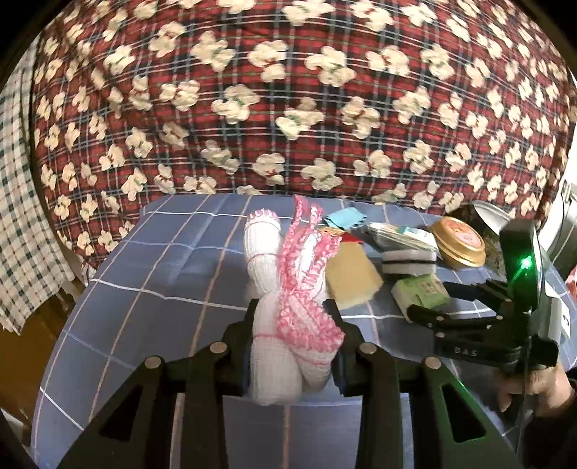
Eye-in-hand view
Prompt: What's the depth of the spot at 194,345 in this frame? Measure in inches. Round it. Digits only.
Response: 7

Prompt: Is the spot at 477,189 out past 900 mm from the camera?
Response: no

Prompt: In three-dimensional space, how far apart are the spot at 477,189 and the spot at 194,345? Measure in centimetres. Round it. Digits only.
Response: 66

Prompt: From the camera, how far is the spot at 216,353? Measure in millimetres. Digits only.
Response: 71

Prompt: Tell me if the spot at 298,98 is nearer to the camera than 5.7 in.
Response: no

